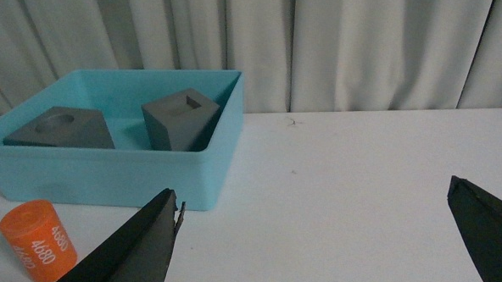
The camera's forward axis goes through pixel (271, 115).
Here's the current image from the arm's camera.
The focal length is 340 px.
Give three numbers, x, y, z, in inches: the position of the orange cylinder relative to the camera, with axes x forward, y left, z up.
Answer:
(12.9, 9.1, -4.5)
